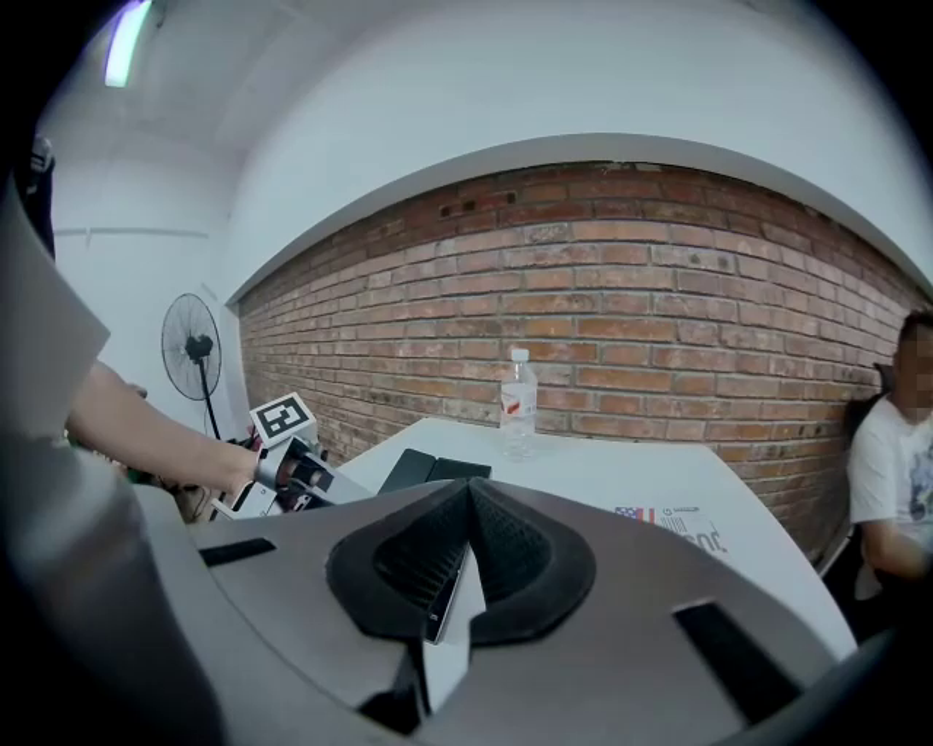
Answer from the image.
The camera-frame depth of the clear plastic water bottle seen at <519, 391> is 0.399 meters.
